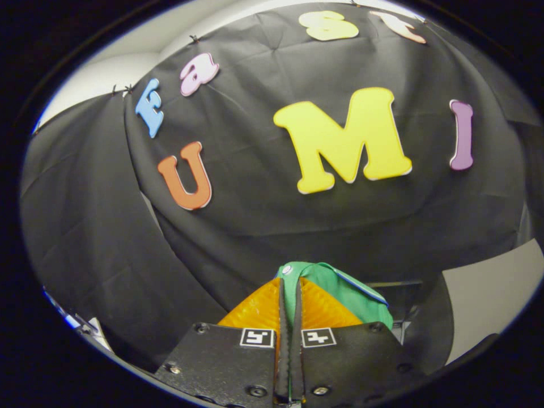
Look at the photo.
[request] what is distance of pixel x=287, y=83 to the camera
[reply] about 437 mm
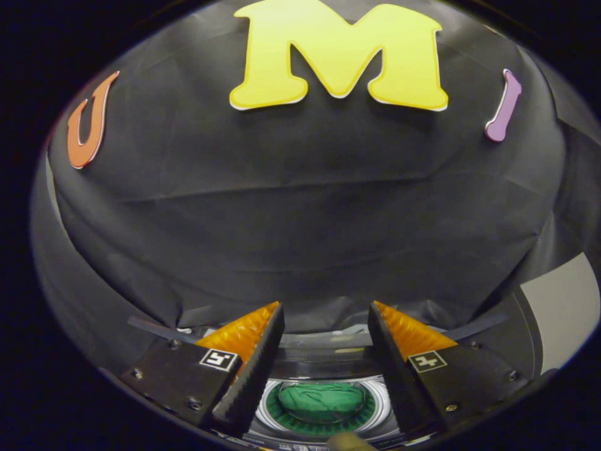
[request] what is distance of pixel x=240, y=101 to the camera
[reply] about 229 mm
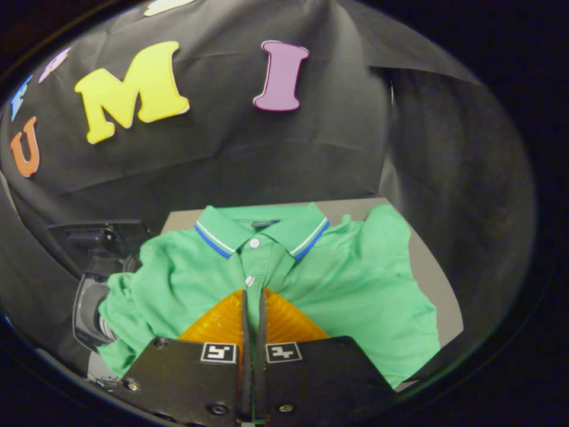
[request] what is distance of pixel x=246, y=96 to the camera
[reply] about 430 mm
